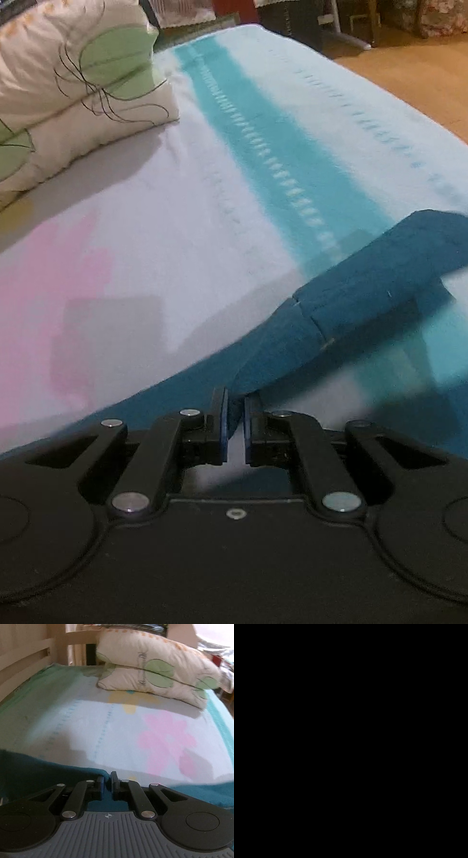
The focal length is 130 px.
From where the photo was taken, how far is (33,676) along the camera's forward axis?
2.342 feet

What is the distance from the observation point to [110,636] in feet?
1.580

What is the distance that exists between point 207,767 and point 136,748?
0.738 feet

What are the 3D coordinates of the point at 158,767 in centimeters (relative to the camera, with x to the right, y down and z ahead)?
(10.5, 6.5, 32.1)

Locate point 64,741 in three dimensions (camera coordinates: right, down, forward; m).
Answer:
(-0.144, 0.001, 0.353)

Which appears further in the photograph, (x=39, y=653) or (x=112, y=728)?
(x=39, y=653)

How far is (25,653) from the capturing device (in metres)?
0.545

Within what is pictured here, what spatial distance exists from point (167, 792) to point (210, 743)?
44.0 centimetres

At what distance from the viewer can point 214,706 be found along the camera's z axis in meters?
0.644

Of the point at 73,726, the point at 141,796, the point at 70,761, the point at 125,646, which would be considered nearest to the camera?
the point at 141,796

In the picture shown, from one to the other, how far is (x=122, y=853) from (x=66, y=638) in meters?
1.245

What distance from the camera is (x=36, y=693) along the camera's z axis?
556 millimetres

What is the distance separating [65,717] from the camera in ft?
1.403

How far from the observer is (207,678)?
0.492 m

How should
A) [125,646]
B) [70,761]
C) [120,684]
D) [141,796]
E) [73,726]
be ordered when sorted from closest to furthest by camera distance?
1. [141,796]
2. [70,761]
3. [73,726]
4. [125,646]
5. [120,684]

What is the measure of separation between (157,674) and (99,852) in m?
0.656

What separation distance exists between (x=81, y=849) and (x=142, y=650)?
646 millimetres

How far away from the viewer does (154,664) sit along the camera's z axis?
52.1 centimetres

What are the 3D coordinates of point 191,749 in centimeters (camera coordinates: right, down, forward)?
(23.0, 2.5, 37.0)

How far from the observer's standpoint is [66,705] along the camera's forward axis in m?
0.477

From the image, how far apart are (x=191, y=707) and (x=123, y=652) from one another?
1.322 feet

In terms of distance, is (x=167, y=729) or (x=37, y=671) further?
(x=37, y=671)

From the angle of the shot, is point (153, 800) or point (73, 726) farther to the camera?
point (73, 726)
